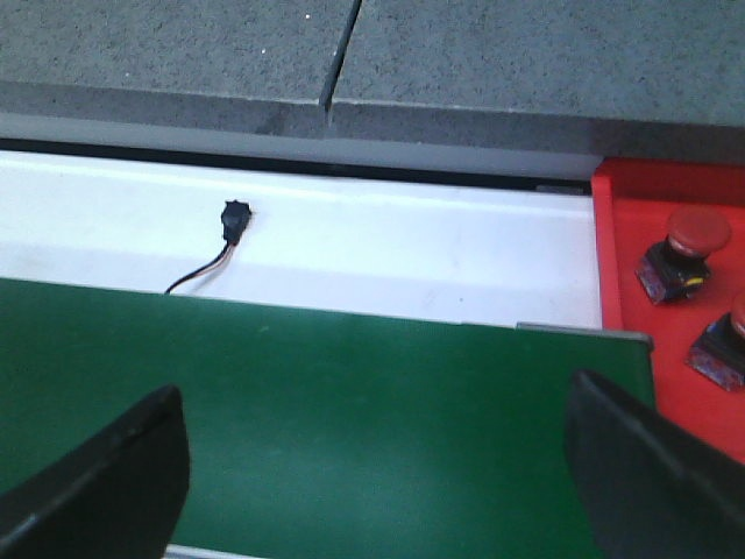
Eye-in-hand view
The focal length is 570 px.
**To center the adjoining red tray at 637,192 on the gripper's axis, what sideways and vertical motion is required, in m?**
0.215m to the right / 0.039m down

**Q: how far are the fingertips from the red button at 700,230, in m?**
0.334m

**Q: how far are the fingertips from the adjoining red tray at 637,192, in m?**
0.429m

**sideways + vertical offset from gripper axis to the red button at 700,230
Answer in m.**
0.207m to the right / 0.038m down

